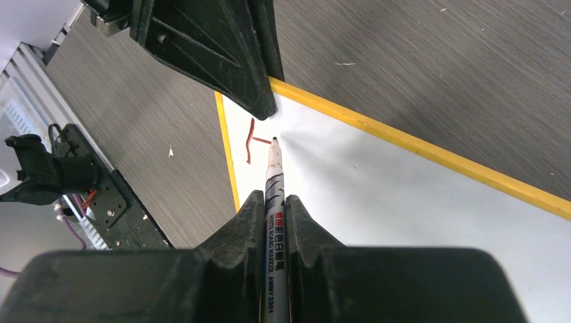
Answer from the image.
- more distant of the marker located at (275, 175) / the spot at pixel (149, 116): spot at pixel (149, 116)
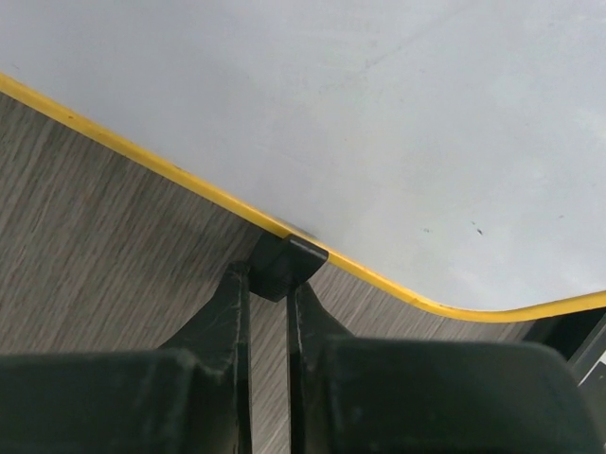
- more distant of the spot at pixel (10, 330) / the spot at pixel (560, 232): spot at pixel (560, 232)
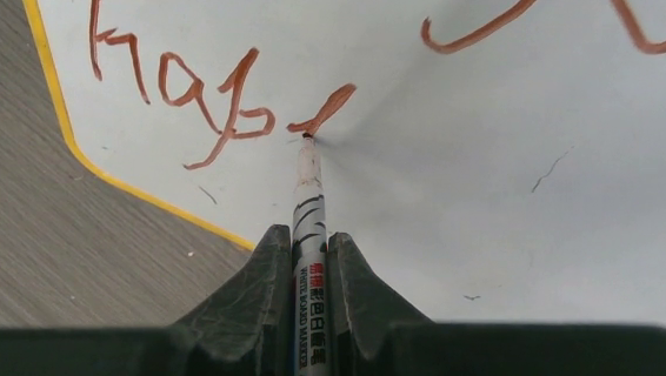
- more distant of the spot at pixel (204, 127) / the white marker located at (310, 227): spot at pixel (204, 127)
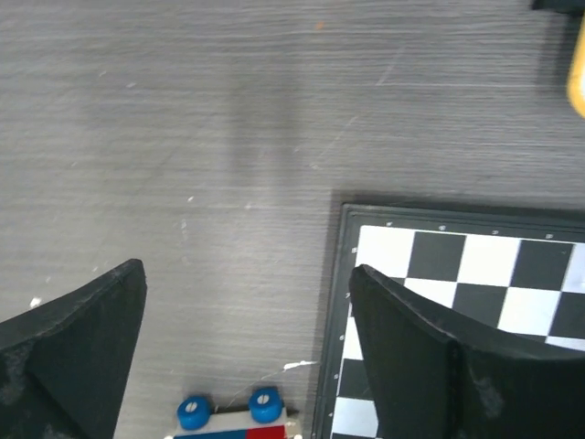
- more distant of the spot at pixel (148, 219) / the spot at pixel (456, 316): spot at pixel (148, 219)
